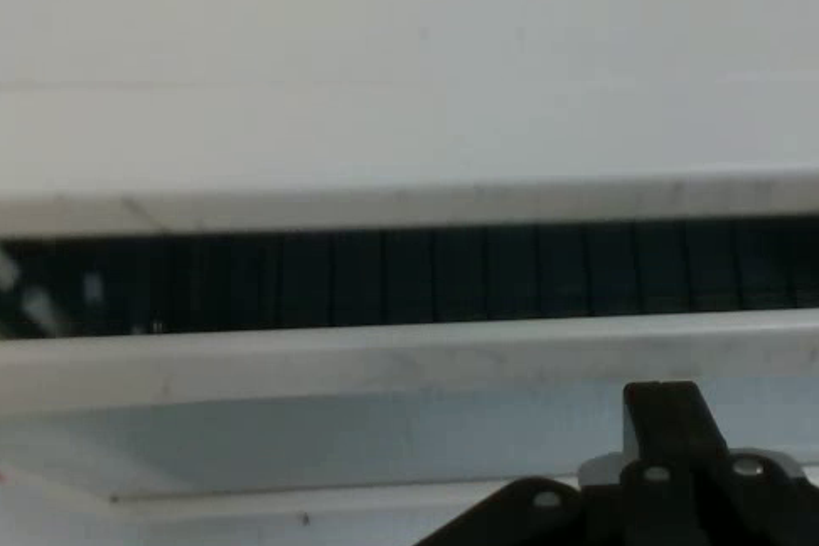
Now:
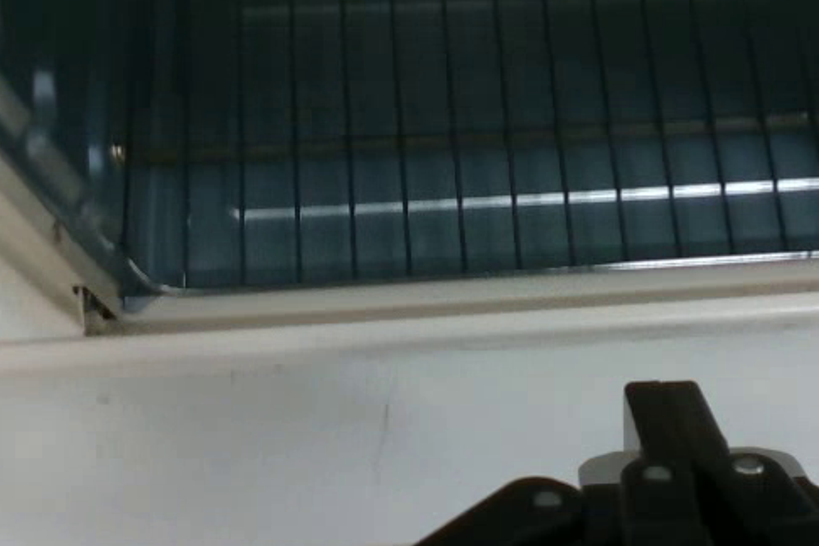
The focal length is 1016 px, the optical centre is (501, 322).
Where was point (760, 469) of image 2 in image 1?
on the gripper
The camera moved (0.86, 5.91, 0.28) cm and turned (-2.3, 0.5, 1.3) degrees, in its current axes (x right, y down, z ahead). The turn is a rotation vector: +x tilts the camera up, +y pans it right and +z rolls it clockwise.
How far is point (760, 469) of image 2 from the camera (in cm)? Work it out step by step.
In image 1: it moves with the camera, so can't triangulate
Depth by eye: about 14.7 cm
